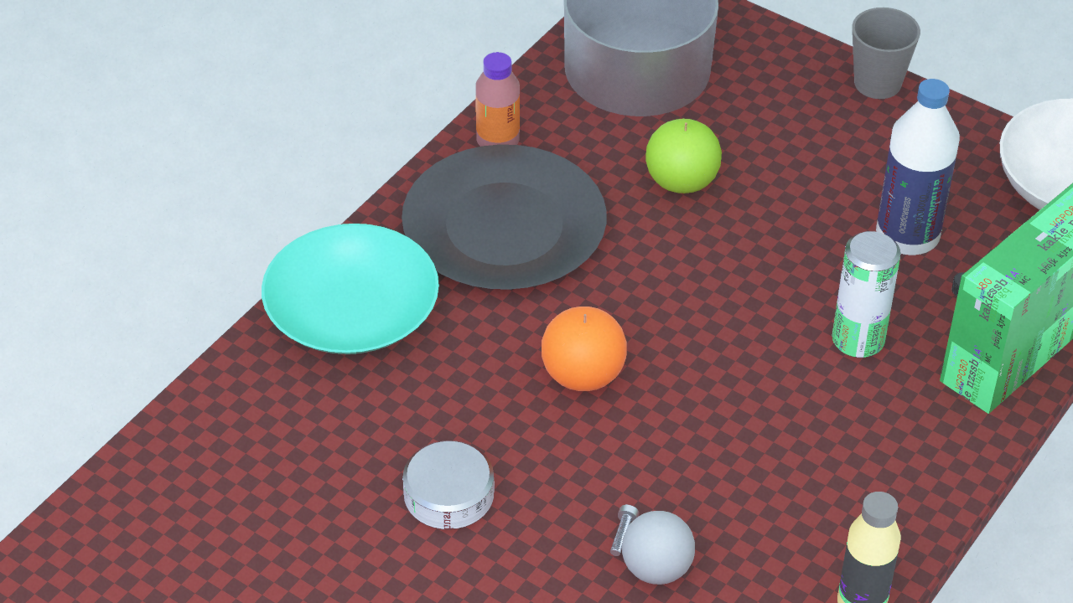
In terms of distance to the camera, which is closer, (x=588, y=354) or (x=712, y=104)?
(x=588, y=354)

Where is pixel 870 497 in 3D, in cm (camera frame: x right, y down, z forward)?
(29.0, 17.0, 197.6)

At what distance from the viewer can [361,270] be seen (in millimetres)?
2343

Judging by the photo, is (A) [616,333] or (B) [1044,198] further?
(B) [1044,198]

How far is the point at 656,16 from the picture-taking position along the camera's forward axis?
2.614m

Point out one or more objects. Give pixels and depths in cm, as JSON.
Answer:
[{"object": "plate", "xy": [505, 216], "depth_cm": 240.1}, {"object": "bowl", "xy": [349, 288], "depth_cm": 232.8}]

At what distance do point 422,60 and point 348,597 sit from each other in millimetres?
1841

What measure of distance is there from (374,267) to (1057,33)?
187.8cm

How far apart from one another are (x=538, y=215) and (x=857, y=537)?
1.903 feet

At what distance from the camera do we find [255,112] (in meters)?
3.698

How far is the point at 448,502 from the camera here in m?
2.103

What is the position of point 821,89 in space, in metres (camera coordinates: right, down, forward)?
(0.318, -0.238, 2.547)

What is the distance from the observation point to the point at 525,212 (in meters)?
2.405

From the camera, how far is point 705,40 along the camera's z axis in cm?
247.7

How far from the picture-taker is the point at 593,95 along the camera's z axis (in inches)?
99.01

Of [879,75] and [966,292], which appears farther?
[879,75]

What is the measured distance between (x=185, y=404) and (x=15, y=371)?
1166 millimetres

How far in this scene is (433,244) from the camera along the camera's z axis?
2361 millimetres
